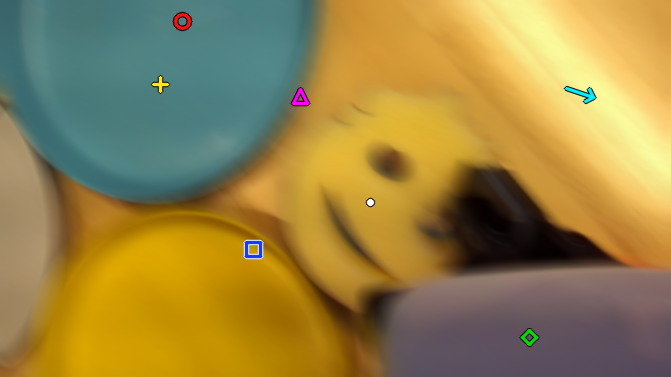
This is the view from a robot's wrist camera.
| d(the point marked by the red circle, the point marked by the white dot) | 0.21 m |
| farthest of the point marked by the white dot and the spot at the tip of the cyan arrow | the spot at the tip of the cyan arrow |
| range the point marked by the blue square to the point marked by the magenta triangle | 0.11 m |
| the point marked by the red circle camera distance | 0.27 m |
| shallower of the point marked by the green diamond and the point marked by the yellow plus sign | the point marked by the green diamond |
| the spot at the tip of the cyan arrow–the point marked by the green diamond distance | 0.21 m |
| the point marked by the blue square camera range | 0.27 m |
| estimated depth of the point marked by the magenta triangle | 0.26 m |
